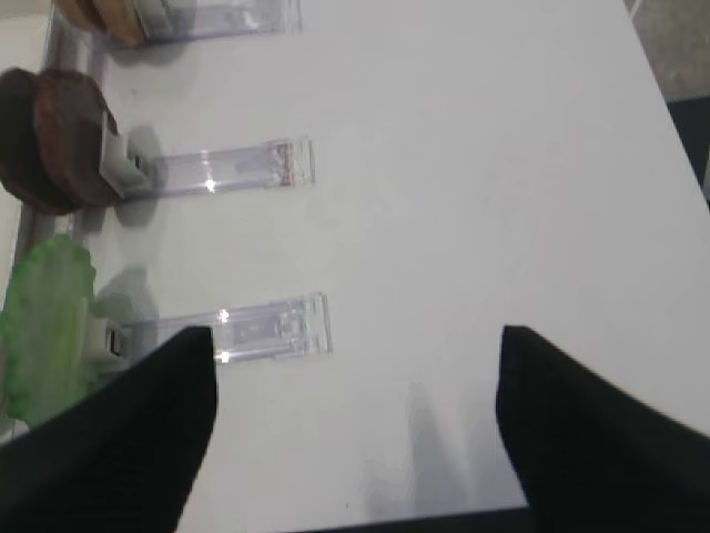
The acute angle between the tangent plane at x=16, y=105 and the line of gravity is 25°.
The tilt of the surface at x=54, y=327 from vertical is 0°.
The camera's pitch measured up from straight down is 22°.
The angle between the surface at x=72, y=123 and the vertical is 1°.
